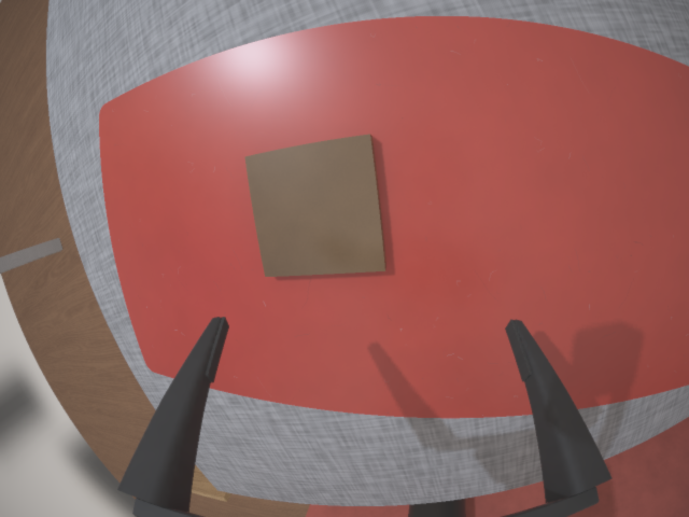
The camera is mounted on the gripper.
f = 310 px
In this image, the depth of the tile seen at column 318, row 208 is roughly 158 mm.
The camera sees the surface at column 424, row 466 at a depth of 205 mm.
From where the picture was taken, the surface at column 591, row 283 is about 141 mm away.
Relative to the camera, the surface at column 591, row 82 sits at a depth of 112 mm.
Between the surface at column 560, row 142 and the surface at column 448, row 359, the one closer to the camera is the surface at column 560, row 142.
Of the surface at column 481, row 506 and the surface at column 337, row 127, the one with the larger depth is the surface at column 481, row 506.
